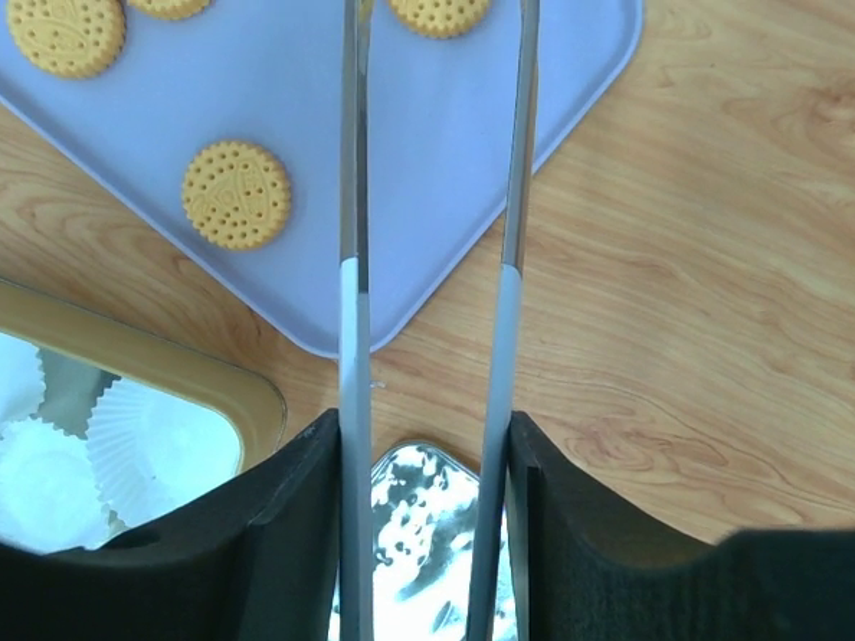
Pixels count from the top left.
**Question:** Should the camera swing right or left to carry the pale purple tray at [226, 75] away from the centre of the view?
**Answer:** Right.

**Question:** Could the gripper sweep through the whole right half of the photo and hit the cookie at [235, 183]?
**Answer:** No.

